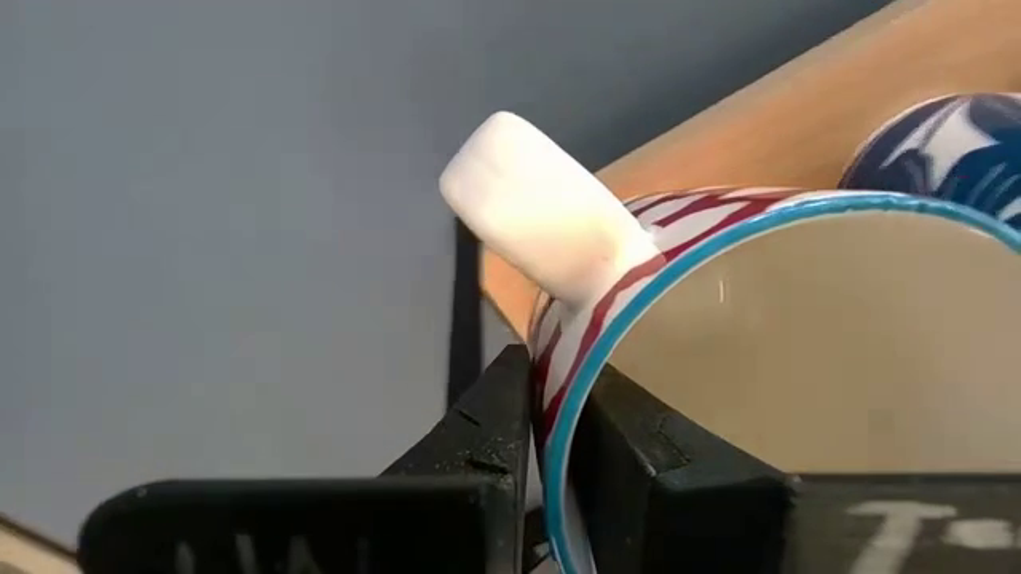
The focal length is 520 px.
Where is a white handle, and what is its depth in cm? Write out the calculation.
Position in the image: (530, 200)
Edges: (510, 260), (585, 171)
Apparent size = √((585 - 510)² + (260 - 171)²) = 116 px
True size ≈ 1.9 cm
Depth = focal length × true size / apparent size = 520 × 1.9 / 116 = 8.5 cm
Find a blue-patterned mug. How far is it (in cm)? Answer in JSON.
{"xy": [942, 153], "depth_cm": 14.0}
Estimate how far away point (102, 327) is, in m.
0.234
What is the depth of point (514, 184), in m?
0.085
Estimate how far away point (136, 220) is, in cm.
20.9
